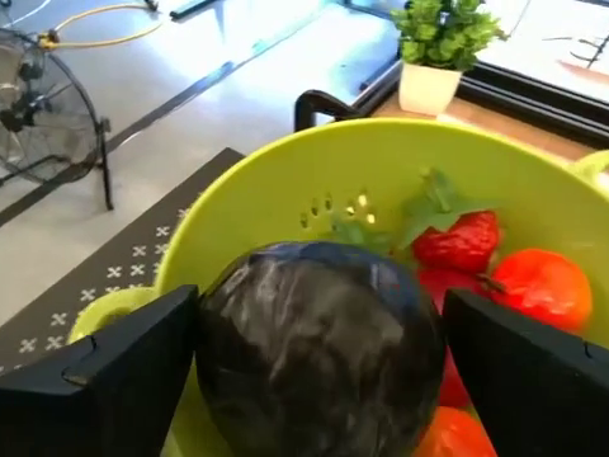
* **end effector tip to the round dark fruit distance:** 1 inch
